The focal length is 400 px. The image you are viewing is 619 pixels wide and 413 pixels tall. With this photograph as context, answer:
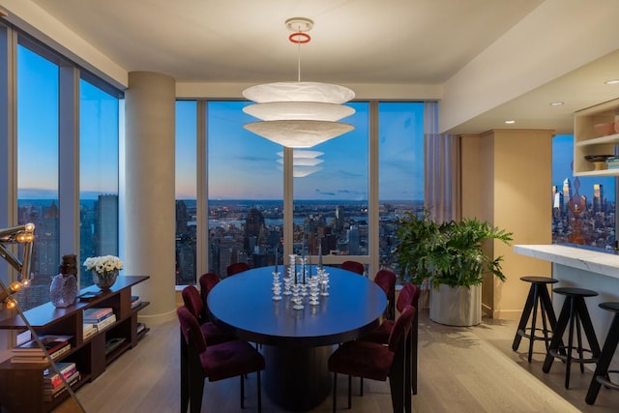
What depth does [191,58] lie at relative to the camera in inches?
172

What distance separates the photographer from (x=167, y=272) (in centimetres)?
508

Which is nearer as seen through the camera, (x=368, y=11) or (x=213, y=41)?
(x=368, y=11)

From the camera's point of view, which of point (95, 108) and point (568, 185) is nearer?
point (95, 108)

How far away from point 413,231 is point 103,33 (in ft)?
13.1

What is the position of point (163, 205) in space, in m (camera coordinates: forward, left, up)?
(5.00, 1.81, 0.01)

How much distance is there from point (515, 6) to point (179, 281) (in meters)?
4.97

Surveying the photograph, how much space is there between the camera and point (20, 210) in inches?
129

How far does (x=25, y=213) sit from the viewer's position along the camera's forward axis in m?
3.36

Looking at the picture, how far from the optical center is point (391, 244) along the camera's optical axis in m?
5.74

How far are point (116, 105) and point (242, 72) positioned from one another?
5.46 ft

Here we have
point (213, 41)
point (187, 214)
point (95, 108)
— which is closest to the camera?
point (213, 41)

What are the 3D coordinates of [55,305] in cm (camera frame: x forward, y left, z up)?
(323, 204, -79)

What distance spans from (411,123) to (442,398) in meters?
3.78

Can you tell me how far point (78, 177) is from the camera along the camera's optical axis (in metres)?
4.05

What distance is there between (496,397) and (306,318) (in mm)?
1791

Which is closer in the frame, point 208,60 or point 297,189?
point 208,60

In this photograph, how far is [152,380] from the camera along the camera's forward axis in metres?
3.42

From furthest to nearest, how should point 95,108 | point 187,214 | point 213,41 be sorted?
point 187,214
point 95,108
point 213,41

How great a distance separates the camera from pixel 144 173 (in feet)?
16.0

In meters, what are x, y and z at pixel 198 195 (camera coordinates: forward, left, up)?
(5.59, 1.54, 0.15)

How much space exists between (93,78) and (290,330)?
3771 mm

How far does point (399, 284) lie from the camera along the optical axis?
19.0 feet
